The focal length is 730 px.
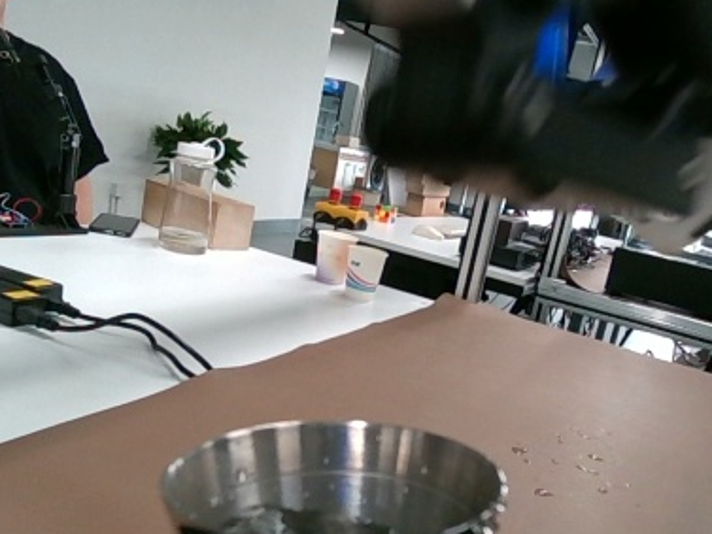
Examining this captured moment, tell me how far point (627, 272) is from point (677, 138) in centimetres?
175.1

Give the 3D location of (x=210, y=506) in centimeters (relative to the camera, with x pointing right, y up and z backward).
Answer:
(-2.5, -4.1, -12.5)

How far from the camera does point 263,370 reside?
0.78m

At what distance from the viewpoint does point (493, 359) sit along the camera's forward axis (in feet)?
3.29

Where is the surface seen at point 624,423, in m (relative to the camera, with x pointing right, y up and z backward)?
(0.314, -0.184, -0.826)

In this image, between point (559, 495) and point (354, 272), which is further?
point (354, 272)

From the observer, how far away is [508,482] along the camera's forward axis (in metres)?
0.62

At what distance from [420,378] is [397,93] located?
0.71 m

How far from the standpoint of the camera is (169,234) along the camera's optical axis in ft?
4.48

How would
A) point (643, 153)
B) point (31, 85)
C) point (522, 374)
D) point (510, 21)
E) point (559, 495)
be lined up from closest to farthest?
1. point (510, 21)
2. point (643, 153)
3. point (559, 495)
4. point (522, 374)
5. point (31, 85)

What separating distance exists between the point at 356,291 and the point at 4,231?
57.1 cm

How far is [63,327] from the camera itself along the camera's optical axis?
797mm

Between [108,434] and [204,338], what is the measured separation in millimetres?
314

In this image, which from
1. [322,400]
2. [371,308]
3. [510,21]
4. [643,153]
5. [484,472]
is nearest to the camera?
[484,472]

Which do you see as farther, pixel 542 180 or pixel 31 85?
pixel 31 85

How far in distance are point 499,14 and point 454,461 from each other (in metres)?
0.09

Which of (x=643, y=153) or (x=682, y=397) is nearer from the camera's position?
(x=643, y=153)

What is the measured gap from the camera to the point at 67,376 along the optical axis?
27.67 inches

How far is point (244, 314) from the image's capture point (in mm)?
1022

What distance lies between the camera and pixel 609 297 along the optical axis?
1.79 meters

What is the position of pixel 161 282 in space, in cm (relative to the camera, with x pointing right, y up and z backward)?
(-28.8, -2.5, -111.7)

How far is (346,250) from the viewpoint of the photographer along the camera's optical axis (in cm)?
132.0

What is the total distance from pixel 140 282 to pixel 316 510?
1.01 metres
